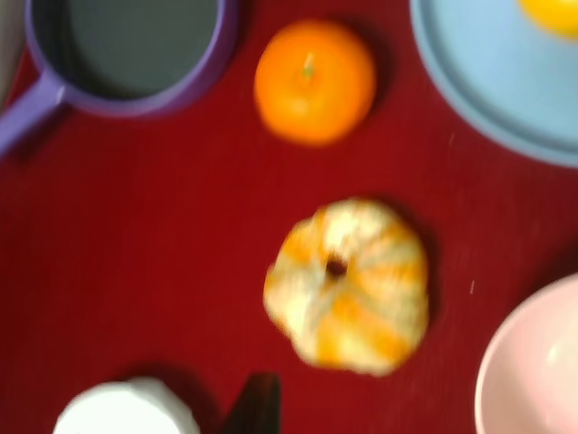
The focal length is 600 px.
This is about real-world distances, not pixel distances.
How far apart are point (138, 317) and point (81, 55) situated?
0.615 ft

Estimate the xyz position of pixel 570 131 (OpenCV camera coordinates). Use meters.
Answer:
(0.160, -0.049, 0.345)

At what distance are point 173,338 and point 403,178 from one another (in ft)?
0.63

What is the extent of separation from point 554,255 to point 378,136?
0.418ft

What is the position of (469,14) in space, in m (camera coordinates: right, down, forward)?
(0.107, -0.120, 0.360)

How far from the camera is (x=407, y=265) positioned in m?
0.35

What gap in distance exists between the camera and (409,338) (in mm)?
344

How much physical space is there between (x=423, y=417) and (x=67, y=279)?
0.26 meters

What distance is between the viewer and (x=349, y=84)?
34.5cm

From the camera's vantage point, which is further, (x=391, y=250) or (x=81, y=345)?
(x=81, y=345)

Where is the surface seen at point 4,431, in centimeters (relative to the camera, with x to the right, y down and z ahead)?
(-21.2, 16.0, 45.7)

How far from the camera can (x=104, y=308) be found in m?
0.43

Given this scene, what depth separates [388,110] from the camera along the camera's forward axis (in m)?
0.38

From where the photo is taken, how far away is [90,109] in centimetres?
42.6

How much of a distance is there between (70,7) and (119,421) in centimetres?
28.5

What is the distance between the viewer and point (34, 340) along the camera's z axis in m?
0.45

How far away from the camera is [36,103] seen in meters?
0.41

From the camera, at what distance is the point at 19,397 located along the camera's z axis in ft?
1.48

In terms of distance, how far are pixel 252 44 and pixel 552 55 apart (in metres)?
0.18
